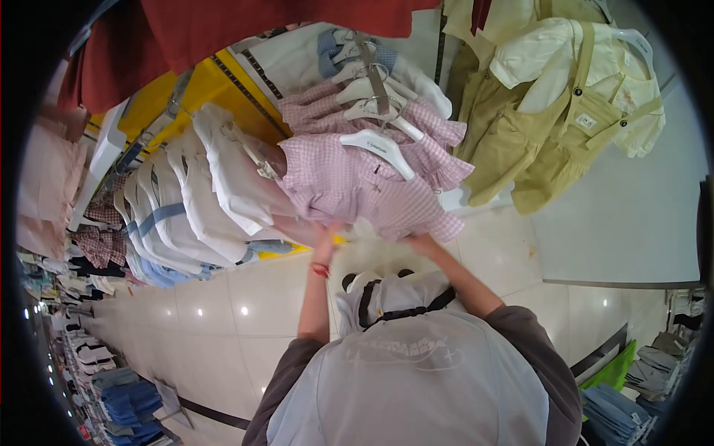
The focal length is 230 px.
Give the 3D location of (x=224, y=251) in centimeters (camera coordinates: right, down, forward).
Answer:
(-33.1, 4.3, 46.4)

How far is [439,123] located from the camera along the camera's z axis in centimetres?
39.7

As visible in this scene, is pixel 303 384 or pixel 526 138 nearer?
pixel 303 384

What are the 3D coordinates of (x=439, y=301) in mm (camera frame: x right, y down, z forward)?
(138, 128, 399)

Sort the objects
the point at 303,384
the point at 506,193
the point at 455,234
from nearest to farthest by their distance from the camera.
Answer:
the point at 303,384 → the point at 455,234 → the point at 506,193

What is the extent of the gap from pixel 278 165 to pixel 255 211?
0.554 ft

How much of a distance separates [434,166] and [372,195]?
0.152 meters

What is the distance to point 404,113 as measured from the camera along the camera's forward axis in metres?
0.407

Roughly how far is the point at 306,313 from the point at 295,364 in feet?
0.438

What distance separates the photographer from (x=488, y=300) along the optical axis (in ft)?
1.156

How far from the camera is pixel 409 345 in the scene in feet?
0.850

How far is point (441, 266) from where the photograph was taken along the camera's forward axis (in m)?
0.439

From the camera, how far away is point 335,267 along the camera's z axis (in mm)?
1298

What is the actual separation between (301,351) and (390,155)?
341 mm

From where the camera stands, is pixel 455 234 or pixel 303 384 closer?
pixel 303 384

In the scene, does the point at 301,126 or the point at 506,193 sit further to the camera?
the point at 506,193

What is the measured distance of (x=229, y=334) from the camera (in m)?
1.392

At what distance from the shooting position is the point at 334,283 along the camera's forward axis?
52.05 inches

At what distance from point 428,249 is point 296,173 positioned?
0.312 meters

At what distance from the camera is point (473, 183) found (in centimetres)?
78.0

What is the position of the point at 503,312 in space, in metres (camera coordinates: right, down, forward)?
(0.231, 0.133, 0.316)

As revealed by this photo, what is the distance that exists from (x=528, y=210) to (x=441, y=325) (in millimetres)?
703

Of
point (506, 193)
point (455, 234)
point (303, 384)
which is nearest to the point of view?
point (303, 384)
